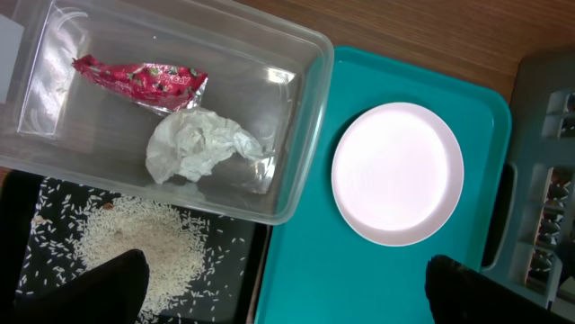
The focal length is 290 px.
Operator: Tell me whether the red snack wrapper located at (164, 86) is above or below the gripper axis in the wrist view, and how far. [cm] Return JSON. Count down as positive.
Robot: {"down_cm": -0.5}
Operator: Sideways, where's the white napkin located at (199, 138) compared to the fingertips? [cm] Return JSON. Use signs: + is right.
Robot: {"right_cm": -10.0}
Operator: How far is the white napkin located at (199, 138) beyond where the jaws currently end, along the gripper axis? [cm] Return JSON.
Robot: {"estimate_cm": 23.2}
Operator: Is the red snack wrapper located at (164, 86) found on the right side of the jaws from the camera's view? Return JSON.
Robot: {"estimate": false}
